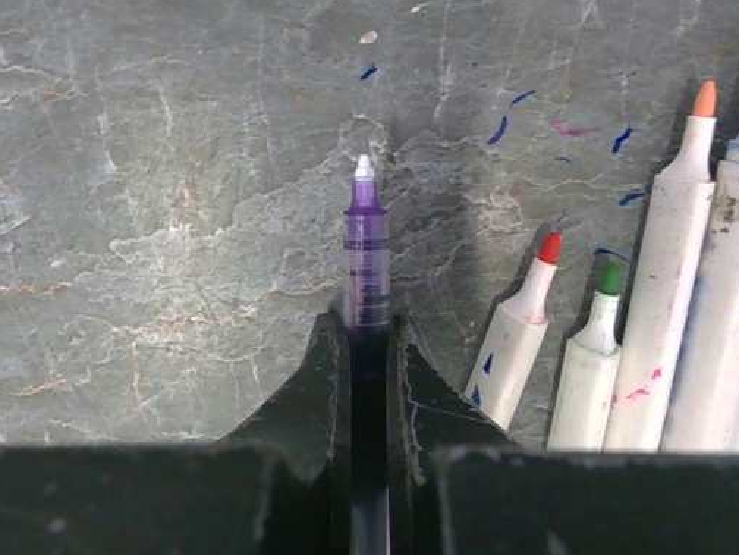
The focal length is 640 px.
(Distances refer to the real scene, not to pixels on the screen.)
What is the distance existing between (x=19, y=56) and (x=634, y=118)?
13.7cm

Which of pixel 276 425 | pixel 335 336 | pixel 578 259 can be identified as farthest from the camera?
pixel 578 259

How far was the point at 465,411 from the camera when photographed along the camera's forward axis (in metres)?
0.089

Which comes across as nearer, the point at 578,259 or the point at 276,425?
the point at 276,425

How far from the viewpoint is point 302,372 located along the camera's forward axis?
4.16 inches

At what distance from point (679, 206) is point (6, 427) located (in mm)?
173

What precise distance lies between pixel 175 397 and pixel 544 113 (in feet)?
0.370

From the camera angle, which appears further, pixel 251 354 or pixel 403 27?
pixel 251 354

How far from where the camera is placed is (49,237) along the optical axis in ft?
0.497

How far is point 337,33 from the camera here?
0.136 meters

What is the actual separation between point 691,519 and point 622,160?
0.403ft

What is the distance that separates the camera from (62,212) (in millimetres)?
150

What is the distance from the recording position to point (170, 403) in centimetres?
16.3

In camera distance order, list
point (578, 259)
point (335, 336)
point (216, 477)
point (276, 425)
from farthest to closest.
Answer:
point (578, 259), point (335, 336), point (276, 425), point (216, 477)

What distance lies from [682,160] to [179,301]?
11.9 centimetres

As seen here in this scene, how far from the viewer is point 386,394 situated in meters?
0.099

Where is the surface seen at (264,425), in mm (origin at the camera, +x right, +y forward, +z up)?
(-14, 84, -19)

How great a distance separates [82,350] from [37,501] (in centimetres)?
13.8

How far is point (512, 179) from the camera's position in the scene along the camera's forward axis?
14.3cm

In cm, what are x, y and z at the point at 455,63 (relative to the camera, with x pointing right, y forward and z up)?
(1.9, 13.7, 4.7)

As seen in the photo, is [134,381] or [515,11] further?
[134,381]

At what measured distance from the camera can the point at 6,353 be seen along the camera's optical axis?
161 millimetres

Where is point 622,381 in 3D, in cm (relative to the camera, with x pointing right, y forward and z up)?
(6.0, 14.8, -2.4)
